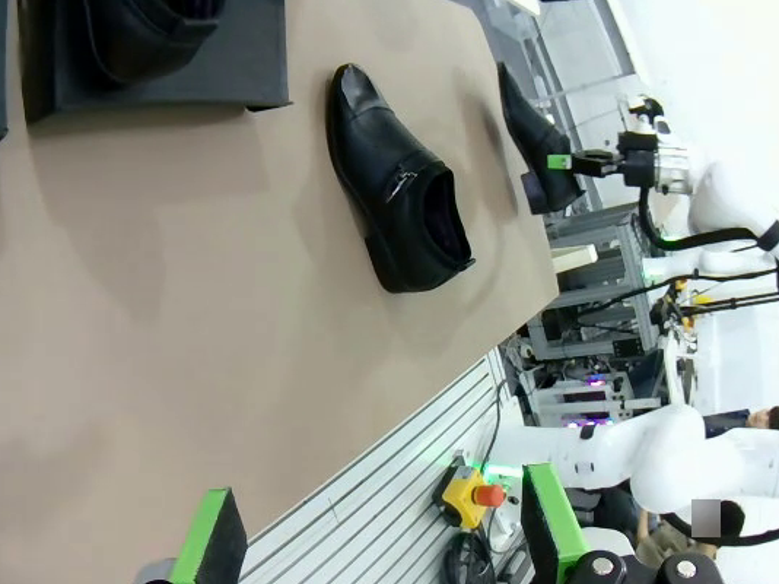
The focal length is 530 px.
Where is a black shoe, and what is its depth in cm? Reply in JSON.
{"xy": [398, 186], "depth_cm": 52.5}
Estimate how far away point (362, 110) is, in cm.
54.8
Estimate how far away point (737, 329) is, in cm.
235.6
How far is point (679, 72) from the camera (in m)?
2.573
